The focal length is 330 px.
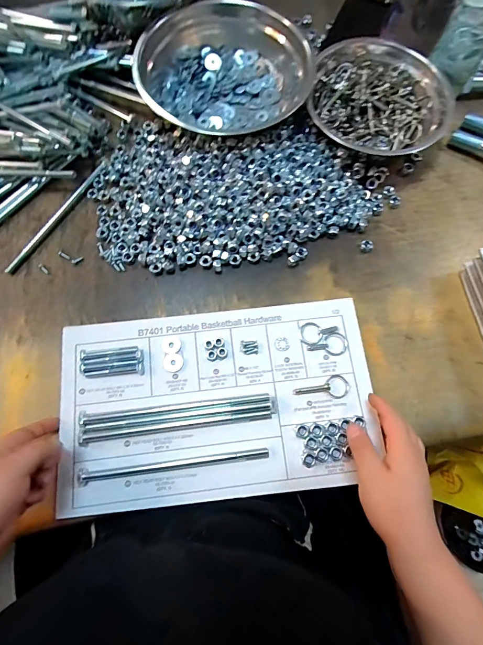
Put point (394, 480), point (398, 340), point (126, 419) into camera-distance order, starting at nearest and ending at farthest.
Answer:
point (394, 480), point (126, 419), point (398, 340)

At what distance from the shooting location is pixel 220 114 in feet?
1.739

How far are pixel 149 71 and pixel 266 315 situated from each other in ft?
1.300

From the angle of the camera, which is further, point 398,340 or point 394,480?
point 398,340

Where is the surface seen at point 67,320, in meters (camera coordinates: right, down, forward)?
(-0.230, -0.003, 0.437)

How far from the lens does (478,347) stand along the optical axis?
1.439 ft

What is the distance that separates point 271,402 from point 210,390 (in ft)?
0.250

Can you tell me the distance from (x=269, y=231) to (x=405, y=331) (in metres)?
0.228

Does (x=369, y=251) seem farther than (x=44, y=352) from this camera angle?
Yes

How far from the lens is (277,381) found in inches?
16.36

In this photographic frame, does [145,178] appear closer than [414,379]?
No

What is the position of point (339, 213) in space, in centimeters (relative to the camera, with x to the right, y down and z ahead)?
(13.9, -15.6, 47.0)

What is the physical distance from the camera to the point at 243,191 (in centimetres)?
45.0

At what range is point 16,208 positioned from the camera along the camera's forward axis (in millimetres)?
484

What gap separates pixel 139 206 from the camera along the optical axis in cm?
46.7

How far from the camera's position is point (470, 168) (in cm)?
51.9

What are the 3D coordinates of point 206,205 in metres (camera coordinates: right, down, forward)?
(-0.048, -0.160, 0.452)

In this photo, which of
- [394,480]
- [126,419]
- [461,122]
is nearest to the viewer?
[394,480]

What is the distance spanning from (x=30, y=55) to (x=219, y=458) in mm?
650

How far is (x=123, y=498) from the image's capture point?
0.374 meters

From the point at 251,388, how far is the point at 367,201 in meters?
0.320

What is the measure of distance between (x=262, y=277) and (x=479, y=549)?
1.066 metres

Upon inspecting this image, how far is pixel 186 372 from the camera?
418mm
